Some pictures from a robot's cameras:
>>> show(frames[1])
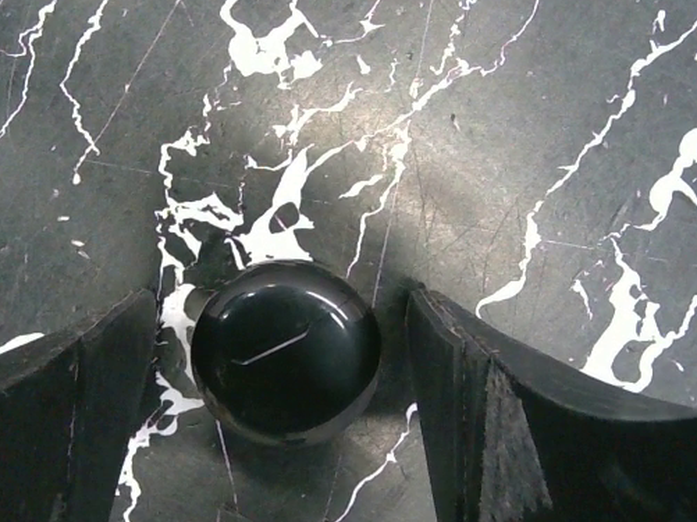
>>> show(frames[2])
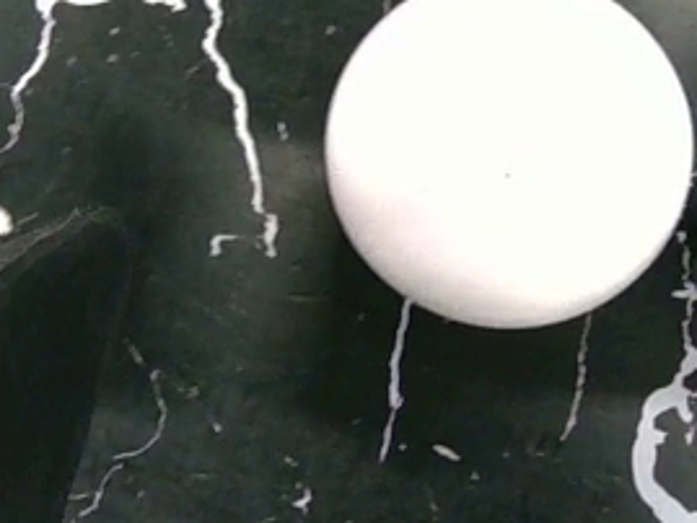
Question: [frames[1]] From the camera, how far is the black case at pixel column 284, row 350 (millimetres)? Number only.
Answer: 127

